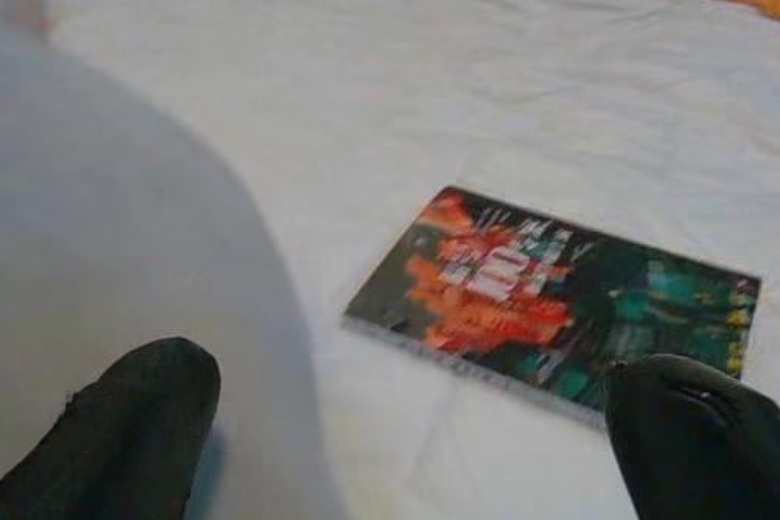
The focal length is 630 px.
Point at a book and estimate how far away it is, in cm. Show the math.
Pixel: (527, 299)
Endpoints: (381, 261), (741, 369)
Size in the image = √((741 − 381)² + (369 − 261)²) = 376 px
True size ≈ 20.7 cm
Distance = focal length × true size ÷ size in the image = 630 × 20.7 ÷ 376 = 34.7 cm
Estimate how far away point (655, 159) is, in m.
0.483
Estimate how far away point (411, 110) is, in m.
0.541
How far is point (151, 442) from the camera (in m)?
0.075
